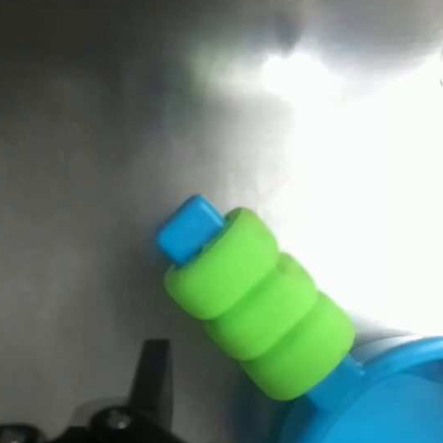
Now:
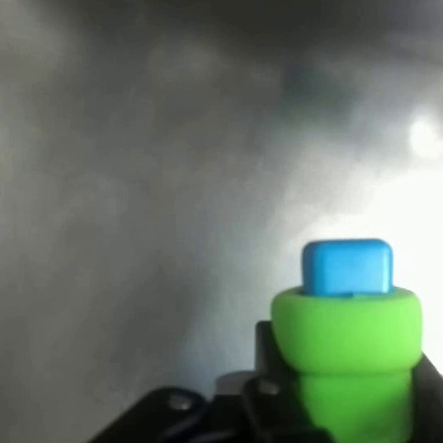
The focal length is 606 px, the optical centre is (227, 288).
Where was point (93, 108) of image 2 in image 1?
[29, 190]
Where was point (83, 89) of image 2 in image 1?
[10, 176]
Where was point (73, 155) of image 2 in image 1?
[31, 247]
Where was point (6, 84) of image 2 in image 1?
out of view
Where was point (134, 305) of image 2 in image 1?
hidden
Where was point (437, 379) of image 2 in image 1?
on the gripper
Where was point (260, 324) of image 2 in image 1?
moved
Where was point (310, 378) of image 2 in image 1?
moved
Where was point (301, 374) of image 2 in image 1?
moved
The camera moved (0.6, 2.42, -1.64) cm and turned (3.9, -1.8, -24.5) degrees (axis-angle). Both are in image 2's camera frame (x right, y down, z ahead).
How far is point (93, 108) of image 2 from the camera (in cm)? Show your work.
Same point in image 1: (29, 190)
Lens distortion: small
Corrected for the turn = (29, 190) rotated by (-3.9, 1.8, 24.5) degrees = (100, 164)
Disparity in y = 164 − 108 = 56 px
Pixels from centre = 164 − 288 = -124 px
Depth = (focal length × move down − pixels from centre × move ahead) ÷ disparity = (606 × 2.42 − (-124) × (-1.64)) ÷ 56 = (1466.52 − 203.36) ÷ 56 = 1263.16 ÷ 56 = 22.6 cm
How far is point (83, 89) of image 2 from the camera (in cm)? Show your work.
Same point in image 1: (10, 176)
Lens distortion: small
Corrected for the turn = (10, 176) rotated by (-3.9, 1.8, 24.5) degrees = (89, 144)
Disparity in y = 144 − 89 = 55 px
Pixels from centre = 144 − 288 = -144 px
Depth = (focal length × move down − pixels from centre × move ahead) ÷ disparity = (606 × 2.42 − (-144) × (-1.64)) ÷ 55 = (1466.52 − 236.16) ÷ 55 = 1230.36 ÷ 55 = 22.4 cm
